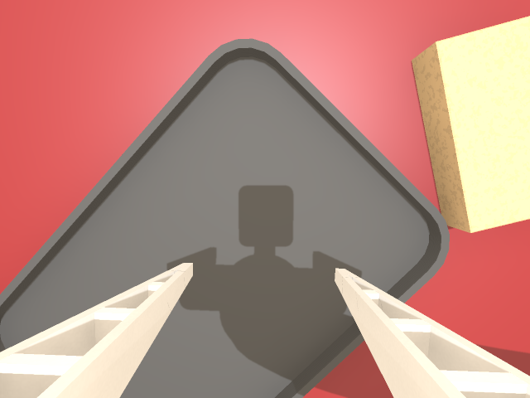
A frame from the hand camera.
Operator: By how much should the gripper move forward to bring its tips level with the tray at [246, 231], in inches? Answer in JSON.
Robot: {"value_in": 2.7}
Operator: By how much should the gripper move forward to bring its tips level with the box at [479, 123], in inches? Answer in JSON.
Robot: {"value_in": 1.6}
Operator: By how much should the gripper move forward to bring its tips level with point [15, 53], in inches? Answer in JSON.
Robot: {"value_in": 2.8}
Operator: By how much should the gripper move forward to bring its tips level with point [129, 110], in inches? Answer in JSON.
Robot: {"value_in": 2.8}
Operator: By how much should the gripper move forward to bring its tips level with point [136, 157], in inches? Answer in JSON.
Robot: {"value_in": 2.4}
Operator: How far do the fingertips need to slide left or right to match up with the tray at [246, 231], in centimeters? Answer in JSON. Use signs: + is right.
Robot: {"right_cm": -1.4}
